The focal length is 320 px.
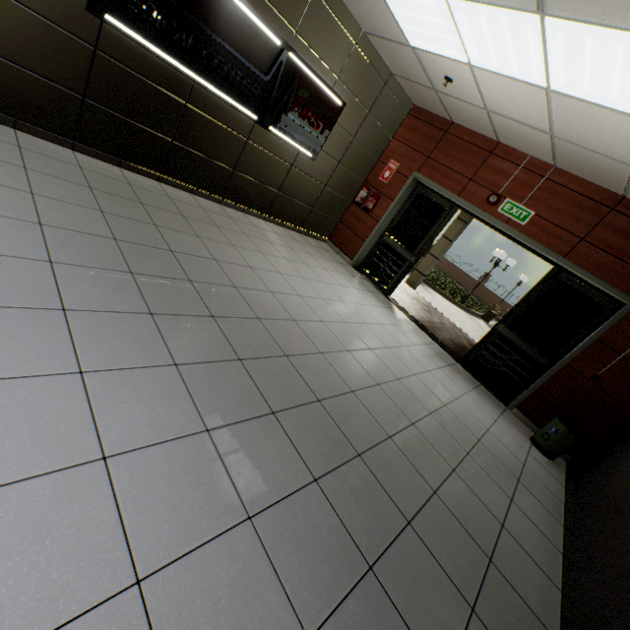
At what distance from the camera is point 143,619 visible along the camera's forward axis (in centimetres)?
105

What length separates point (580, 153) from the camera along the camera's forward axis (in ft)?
13.3

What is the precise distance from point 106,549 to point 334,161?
641 cm

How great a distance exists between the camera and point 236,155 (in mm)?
4941

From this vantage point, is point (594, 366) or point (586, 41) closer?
point (586, 41)

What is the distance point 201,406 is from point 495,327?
5.23m

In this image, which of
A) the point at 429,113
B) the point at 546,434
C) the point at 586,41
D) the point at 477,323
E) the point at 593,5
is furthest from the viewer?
the point at 477,323

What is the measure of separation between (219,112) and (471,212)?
454 centimetres

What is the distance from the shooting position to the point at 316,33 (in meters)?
4.46

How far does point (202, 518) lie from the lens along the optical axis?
139 centimetres

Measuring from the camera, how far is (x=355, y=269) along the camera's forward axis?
712 cm

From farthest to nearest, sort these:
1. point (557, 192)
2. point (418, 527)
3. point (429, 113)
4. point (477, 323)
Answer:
point (477, 323) → point (429, 113) → point (557, 192) → point (418, 527)

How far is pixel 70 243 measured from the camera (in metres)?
2.38

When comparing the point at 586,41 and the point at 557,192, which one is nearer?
the point at 586,41

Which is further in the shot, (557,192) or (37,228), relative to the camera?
(557,192)

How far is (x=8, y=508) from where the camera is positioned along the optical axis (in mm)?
1084

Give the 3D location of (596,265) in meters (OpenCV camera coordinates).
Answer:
(4.04, -0.71, 4.52)

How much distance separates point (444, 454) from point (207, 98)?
16.8ft

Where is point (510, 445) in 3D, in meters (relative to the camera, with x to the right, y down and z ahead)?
(2.46, 1.64, 3.97)

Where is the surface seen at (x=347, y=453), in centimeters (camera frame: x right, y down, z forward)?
(23, 98, 223)

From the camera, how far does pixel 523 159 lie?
16.9 ft

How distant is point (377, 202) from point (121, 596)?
690cm

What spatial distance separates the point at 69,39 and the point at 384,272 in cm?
577
